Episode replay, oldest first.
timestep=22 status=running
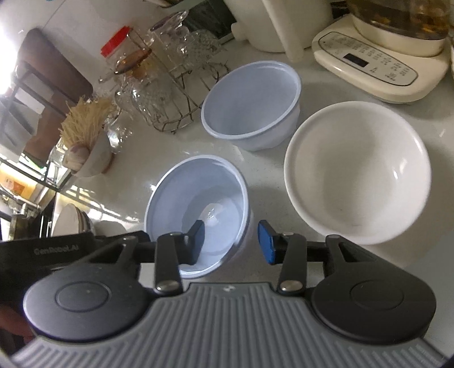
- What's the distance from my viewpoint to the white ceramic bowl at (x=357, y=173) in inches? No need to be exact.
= 7
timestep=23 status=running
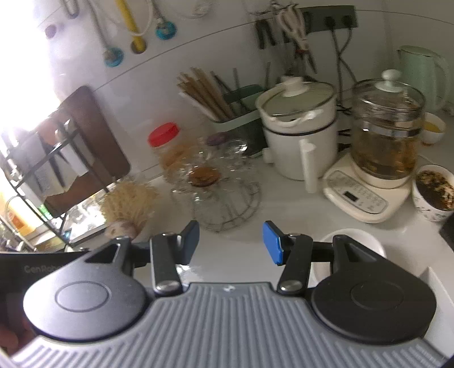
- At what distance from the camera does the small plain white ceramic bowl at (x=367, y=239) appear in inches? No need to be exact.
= 11
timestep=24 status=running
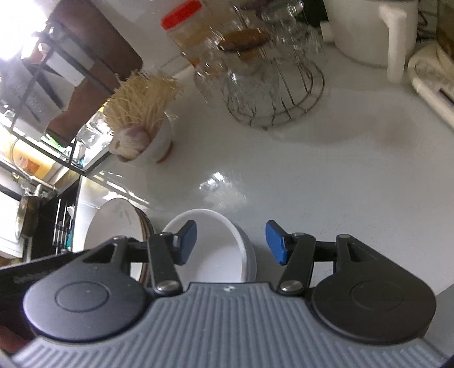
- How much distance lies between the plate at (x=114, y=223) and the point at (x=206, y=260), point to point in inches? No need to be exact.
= 8
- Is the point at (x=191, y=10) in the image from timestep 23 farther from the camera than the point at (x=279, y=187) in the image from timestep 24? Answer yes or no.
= Yes.
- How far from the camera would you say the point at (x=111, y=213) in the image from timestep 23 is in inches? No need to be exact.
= 17
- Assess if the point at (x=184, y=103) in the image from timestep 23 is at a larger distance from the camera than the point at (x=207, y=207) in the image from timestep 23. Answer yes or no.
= Yes.
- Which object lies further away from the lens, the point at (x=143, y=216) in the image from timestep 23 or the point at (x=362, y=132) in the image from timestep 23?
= point at (x=143, y=216) in the image from timestep 23
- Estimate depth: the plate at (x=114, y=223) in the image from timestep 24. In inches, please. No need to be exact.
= 13
